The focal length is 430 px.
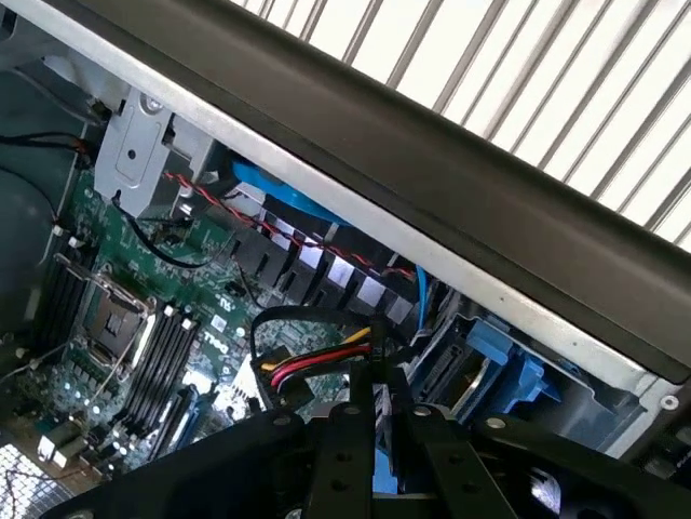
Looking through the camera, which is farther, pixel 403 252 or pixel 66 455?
pixel 66 455

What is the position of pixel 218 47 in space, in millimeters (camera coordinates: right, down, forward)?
(-49, -84, 164)

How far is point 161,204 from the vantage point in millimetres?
284

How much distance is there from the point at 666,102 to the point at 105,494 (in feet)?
1.14

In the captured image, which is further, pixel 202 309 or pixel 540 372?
pixel 202 309

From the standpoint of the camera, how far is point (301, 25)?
1.076ft

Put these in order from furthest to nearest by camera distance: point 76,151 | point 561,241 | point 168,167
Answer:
point 76,151, point 168,167, point 561,241

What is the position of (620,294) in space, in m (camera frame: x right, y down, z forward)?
(0.089, 0.010, 0.136)

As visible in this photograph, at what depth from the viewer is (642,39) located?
267 millimetres

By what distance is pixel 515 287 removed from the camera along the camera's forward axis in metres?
0.15

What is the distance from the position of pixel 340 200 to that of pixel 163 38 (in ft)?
0.33

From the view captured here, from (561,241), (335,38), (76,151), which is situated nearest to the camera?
(561,241)

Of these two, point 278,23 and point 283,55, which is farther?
point 278,23

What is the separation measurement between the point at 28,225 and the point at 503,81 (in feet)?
1.35

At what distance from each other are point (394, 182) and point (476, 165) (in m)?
0.03

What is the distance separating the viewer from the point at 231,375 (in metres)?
0.38

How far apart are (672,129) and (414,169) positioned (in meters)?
0.23

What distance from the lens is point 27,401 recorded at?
1.529 ft

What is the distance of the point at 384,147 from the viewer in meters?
0.15

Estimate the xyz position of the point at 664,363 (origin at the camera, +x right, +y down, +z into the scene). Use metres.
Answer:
(0.103, 0.032, 0.135)

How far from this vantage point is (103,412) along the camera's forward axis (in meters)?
0.43

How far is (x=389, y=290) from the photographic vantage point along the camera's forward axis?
232mm

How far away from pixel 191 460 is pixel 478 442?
0.06 metres
